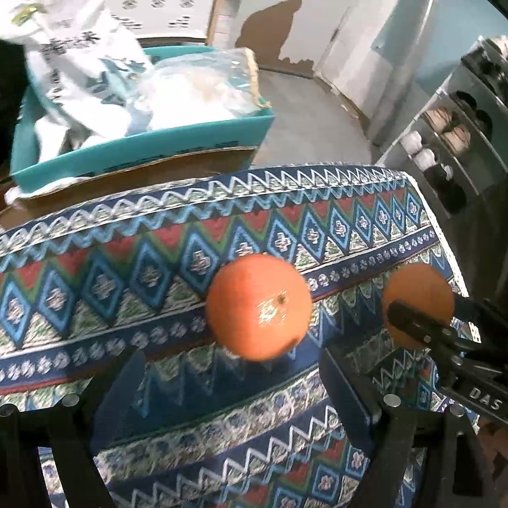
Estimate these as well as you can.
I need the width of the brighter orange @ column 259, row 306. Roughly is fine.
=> 6 cm
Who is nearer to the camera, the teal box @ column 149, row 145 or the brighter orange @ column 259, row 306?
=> the brighter orange
